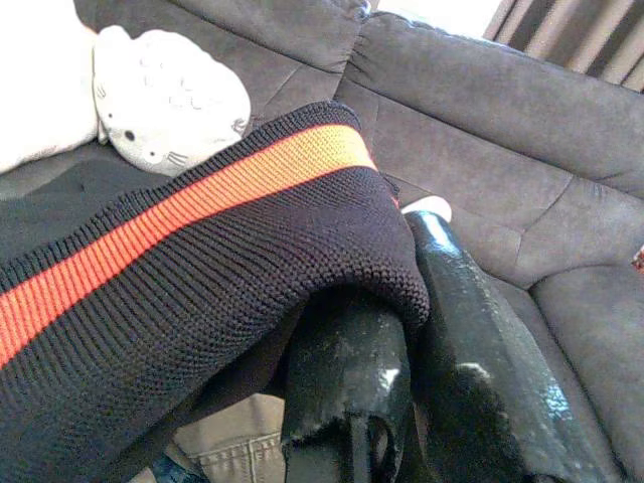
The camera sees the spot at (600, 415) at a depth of 75.5cm.
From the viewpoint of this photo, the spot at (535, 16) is 118.0cm away.
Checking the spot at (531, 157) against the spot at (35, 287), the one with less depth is the spot at (35, 287).
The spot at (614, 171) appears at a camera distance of 100.0cm.
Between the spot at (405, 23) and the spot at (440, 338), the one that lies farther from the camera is the spot at (405, 23).
